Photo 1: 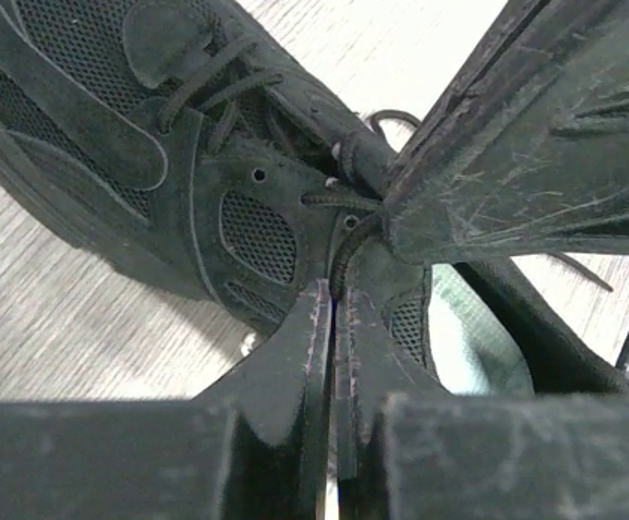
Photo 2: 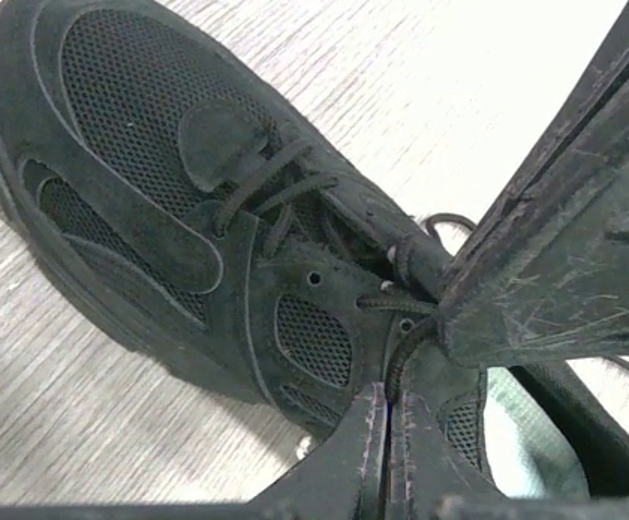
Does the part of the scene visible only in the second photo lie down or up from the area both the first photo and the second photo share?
Up
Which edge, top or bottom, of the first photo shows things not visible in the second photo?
Bottom
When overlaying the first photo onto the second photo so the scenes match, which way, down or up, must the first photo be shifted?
Down
